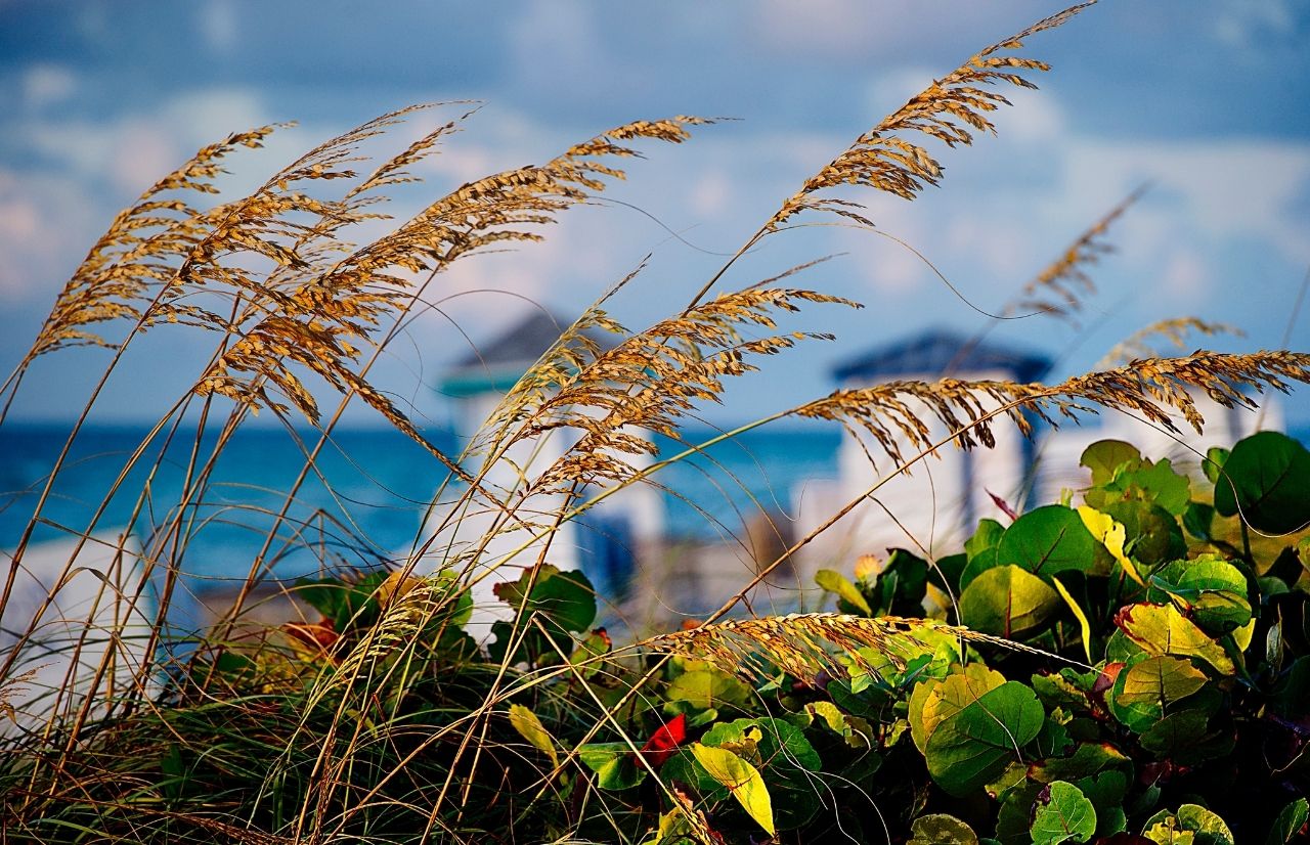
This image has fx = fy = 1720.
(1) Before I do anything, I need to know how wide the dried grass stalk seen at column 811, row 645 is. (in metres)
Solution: 0.062 metres
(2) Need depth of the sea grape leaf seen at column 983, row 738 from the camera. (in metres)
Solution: 1.594 metres
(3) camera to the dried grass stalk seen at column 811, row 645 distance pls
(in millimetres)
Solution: 1586 millimetres
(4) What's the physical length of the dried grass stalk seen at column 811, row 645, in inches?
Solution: 14.8 inches
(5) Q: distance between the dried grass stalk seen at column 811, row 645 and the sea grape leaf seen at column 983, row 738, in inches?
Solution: 7.2 inches
